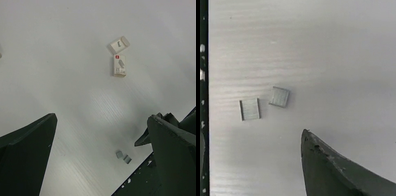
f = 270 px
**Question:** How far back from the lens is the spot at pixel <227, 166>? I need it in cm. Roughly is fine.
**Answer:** 19 cm

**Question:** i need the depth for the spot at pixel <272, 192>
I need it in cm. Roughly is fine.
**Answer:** 19 cm

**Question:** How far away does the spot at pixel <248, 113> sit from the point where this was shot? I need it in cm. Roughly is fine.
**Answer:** 19 cm

